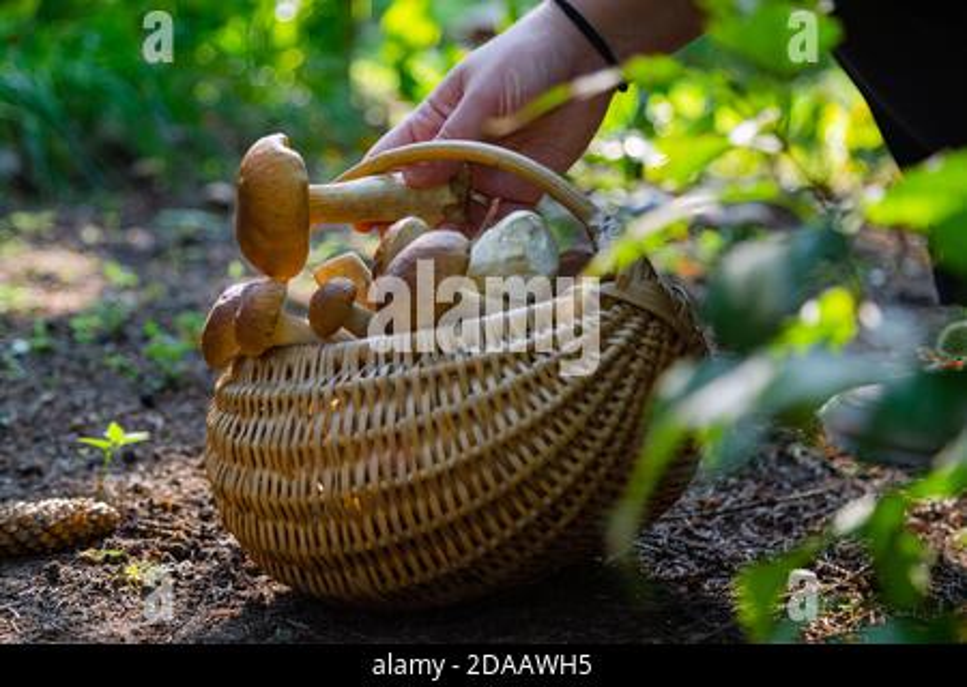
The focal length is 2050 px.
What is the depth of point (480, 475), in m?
1.07
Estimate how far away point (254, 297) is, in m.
1.12
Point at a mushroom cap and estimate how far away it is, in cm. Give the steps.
Pixel: (273, 209)
Edges: (269, 136), (278, 278)
Apparent size = √((278 - 269)² + (278 - 136)²) = 142 px
Actual size ≈ 7.8 cm
Distance = focal length · actual size / apparent size = 2050 · 7.8 / 142 = 112.6 cm
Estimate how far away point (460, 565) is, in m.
1.09
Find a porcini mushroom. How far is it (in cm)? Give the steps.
Pixel: (310, 205)
Edges: (237, 209), (465, 194)
Apparent size = √((465 - 237)² + (209 - 194)²) = 228 px
Actual size ≈ 12.6 cm
Distance = focal length · actual size / apparent size = 2050 · 12.6 / 228 = 113.3 cm
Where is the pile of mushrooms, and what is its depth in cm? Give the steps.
Pixel: (349, 275)
Edges: (220, 297), (546, 228)
Apparent size = √((546 - 220)² + (297 - 228)²) = 333 px
Actual size ≈ 18.4 cm
Distance = focal length · actual size / apparent size = 2050 · 18.4 / 333 = 113.3 cm
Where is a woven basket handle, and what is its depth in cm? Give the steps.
Pixel: (491, 162)
Edges: (347, 170), (596, 207)
Apparent size = √((596 - 347)² + (207 - 170)²) = 252 px
Actual size ≈ 14.0 cm
Distance = focal length · actual size / apparent size = 2050 · 14.0 / 252 = 113.9 cm
